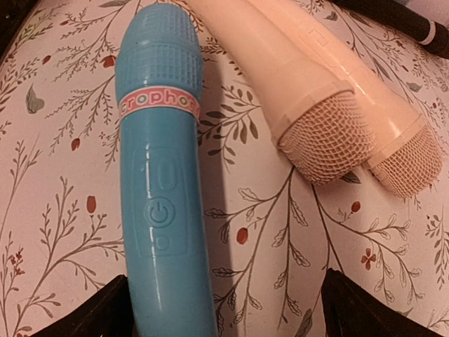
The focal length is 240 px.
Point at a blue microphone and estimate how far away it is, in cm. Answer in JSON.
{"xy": [159, 66], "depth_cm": 9.1}
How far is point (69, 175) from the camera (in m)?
0.110
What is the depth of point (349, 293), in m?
0.073
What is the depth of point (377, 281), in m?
0.114
